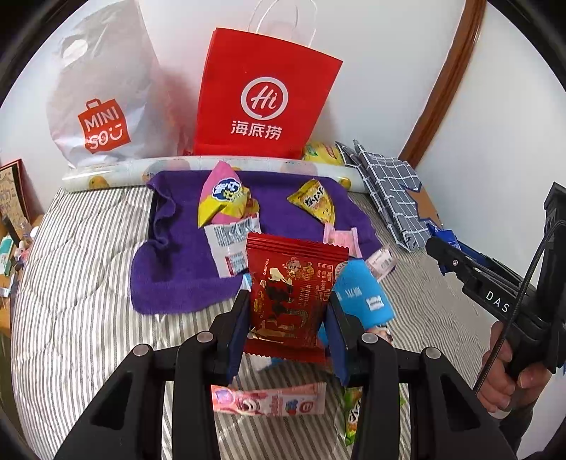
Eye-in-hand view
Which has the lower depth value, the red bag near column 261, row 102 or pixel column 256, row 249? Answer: Pixel column 256, row 249
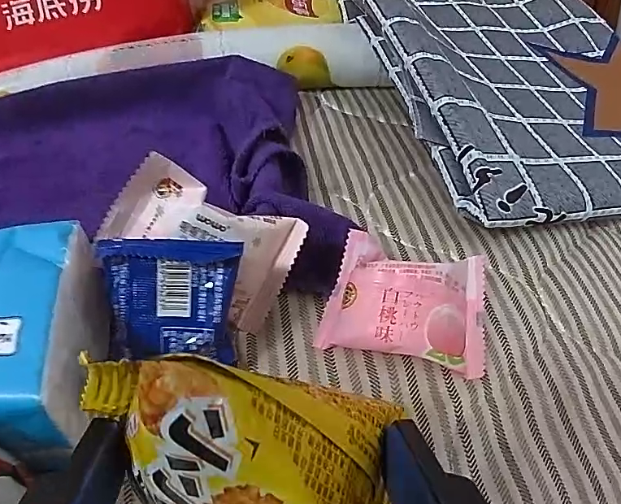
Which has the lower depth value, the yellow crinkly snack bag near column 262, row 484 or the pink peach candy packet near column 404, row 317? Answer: The yellow crinkly snack bag
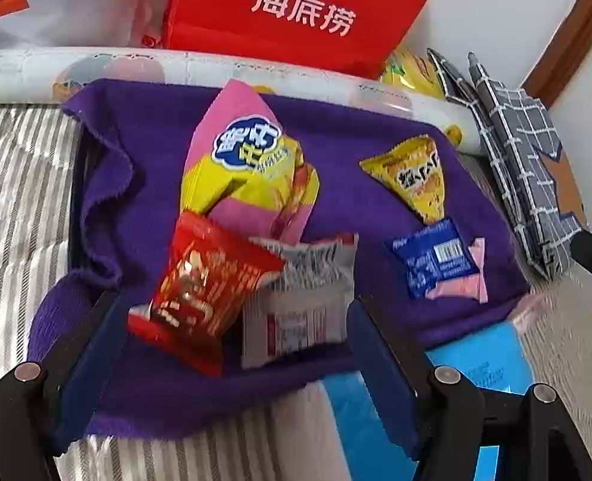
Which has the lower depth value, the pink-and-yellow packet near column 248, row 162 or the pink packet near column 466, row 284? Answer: The pink-and-yellow packet
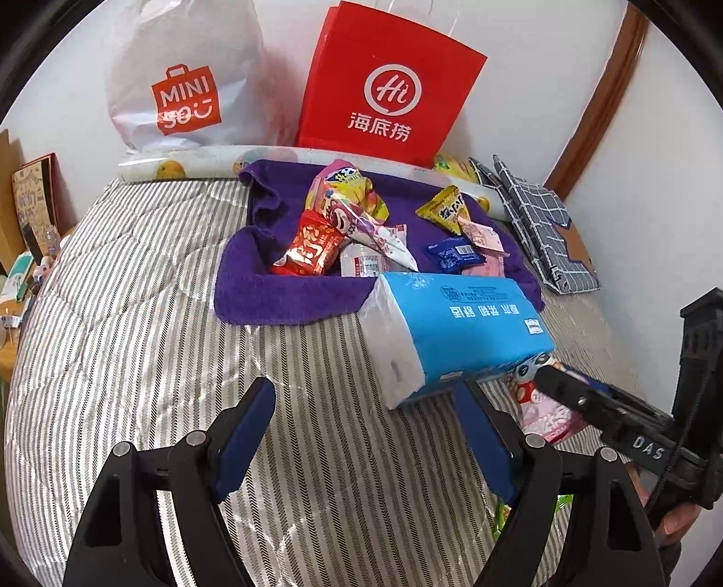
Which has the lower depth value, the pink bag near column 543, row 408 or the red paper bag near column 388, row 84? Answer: The pink bag
